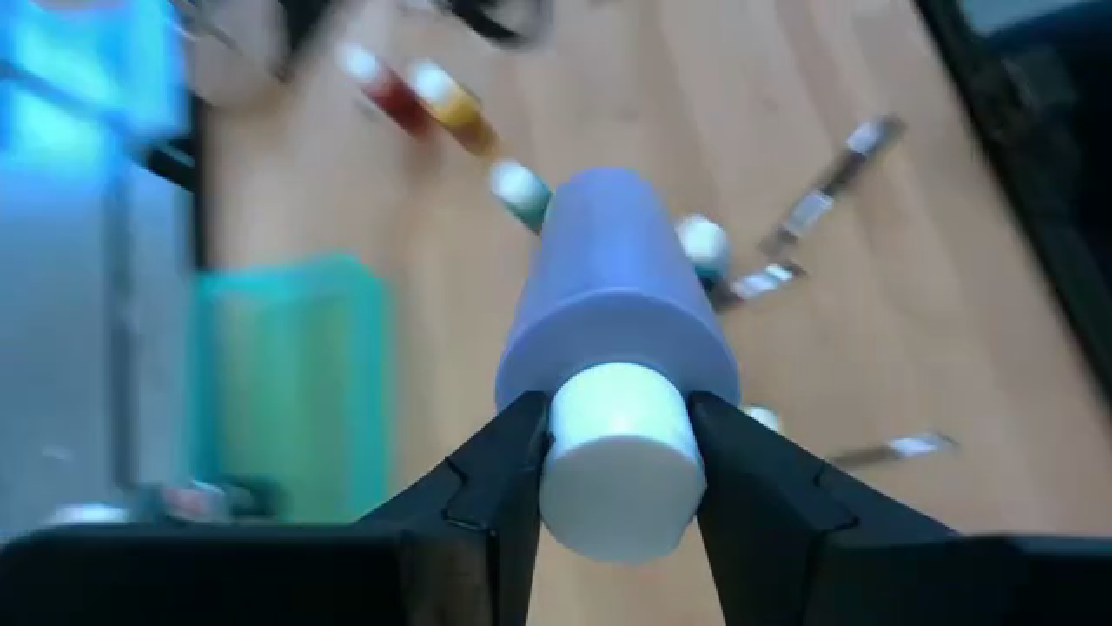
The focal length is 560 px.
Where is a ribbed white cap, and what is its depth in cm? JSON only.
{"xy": [622, 480], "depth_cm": 8.8}
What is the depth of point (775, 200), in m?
0.452
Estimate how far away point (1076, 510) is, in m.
0.359
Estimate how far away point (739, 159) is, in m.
0.468
